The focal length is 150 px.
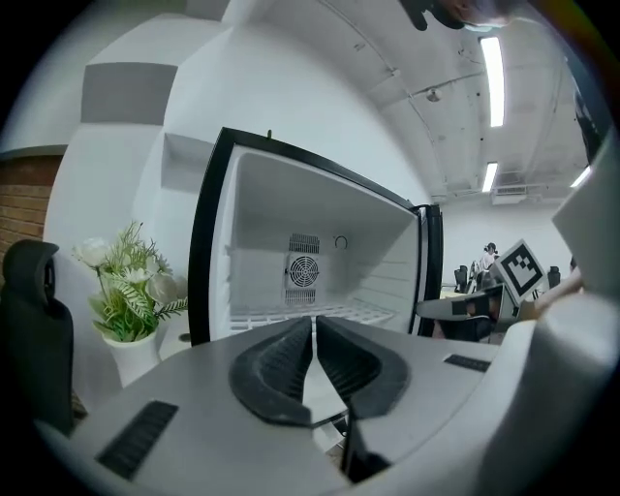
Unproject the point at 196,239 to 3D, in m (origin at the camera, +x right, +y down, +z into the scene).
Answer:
(-0.104, -0.006, 0.113)

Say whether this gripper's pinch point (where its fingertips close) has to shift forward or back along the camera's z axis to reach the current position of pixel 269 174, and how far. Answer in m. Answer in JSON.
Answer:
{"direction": "forward", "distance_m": 0.064}

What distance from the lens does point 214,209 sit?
0.121 meters

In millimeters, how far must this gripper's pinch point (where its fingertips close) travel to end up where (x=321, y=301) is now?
313

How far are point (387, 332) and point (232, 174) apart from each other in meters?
0.187

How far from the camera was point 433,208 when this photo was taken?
0.264 m

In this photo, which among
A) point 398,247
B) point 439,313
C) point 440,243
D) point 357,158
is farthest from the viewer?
point 357,158

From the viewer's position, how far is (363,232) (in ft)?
1.357

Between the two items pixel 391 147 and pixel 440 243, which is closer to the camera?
pixel 440 243

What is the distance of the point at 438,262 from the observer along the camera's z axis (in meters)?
0.250

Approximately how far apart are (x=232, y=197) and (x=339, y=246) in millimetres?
339

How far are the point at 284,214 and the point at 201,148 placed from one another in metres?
0.457

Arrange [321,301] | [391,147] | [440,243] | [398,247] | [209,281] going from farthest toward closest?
[391,147], [321,301], [398,247], [440,243], [209,281]

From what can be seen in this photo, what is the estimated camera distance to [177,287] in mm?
143

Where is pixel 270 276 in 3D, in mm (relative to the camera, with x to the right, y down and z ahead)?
(-97, 74, 341)

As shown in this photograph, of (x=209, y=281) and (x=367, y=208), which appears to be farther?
(x=367, y=208)

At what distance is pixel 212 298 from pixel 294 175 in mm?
170

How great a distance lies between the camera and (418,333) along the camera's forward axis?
25.6 centimetres

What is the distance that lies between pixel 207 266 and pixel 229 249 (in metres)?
0.047

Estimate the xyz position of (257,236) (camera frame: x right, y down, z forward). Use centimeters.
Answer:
(-12.5, -2.1, 32.8)

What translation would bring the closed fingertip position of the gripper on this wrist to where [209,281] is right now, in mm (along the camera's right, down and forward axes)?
(-102, -20, 9)

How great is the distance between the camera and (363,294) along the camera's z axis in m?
0.397

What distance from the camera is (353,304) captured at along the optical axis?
42.5 cm

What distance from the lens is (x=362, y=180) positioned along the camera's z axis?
0.677 feet

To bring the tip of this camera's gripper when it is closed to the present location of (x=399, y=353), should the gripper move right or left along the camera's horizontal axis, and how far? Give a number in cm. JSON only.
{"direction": "right", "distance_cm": 3.4}

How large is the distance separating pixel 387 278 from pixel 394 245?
8.4 cm

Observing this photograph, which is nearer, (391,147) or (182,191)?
(182,191)
